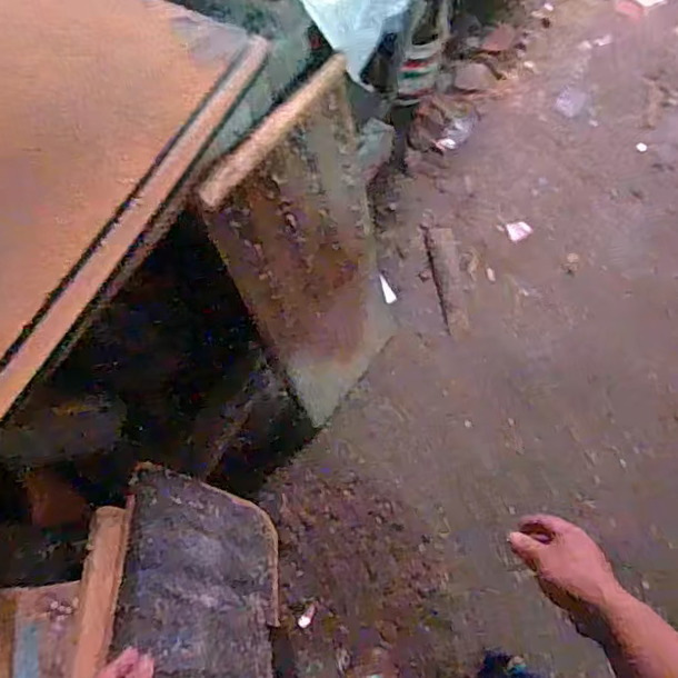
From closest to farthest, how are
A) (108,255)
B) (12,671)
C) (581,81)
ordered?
(108,255) < (12,671) < (581,81)

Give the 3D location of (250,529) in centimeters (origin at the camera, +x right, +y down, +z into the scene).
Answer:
(-17.4, 37.5, 128.4)

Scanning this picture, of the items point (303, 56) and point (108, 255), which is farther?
point (303, 56)

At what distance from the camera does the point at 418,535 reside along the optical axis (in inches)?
53.98

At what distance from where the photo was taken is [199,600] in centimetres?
112.0

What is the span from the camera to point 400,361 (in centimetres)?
147.0

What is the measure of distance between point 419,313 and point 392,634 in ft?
2.369

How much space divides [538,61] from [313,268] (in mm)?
1148

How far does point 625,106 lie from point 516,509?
1165 mm

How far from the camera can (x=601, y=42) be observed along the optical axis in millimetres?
1852

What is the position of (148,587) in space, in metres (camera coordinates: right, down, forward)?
(-0.300, 0.390, 1.026)

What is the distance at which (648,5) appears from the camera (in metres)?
1.959

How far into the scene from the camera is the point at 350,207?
1140 mm

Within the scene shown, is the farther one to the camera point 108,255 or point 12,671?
point 12,671

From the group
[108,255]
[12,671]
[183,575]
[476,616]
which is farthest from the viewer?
[476,616]

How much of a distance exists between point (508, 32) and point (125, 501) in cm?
161.9

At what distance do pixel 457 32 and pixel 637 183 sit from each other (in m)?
0.644

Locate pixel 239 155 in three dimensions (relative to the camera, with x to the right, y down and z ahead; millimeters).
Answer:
(-135, -251, 889)

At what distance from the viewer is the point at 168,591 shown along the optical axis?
1062 mm

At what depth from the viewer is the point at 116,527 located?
98.8 cm

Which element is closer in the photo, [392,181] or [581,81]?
[392,181]

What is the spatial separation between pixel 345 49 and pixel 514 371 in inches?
34.61

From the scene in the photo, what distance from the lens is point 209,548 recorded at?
1.170 meters
